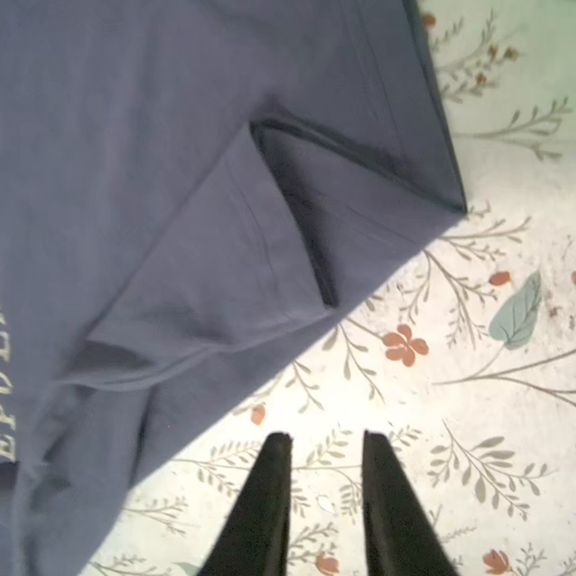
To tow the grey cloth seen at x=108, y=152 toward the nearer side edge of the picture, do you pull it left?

Yes

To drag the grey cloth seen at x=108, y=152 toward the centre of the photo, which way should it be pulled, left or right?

Right

